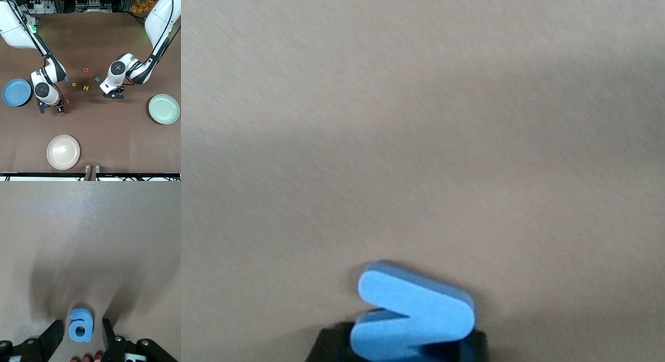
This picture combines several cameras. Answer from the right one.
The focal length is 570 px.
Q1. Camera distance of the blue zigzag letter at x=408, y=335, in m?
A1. I'd say 0.15 m.

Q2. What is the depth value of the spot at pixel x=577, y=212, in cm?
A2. It's 15 cm away.

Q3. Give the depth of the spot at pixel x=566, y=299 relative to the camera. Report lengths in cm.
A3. The spot at pixel x=566, y=299 sits about 16 cm away.

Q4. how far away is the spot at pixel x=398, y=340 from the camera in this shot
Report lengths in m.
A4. About 0.15 m from the camera.

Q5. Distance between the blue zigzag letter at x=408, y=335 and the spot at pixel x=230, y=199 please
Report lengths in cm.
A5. approx 6 cm

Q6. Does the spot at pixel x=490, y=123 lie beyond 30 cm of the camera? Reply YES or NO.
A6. NO.

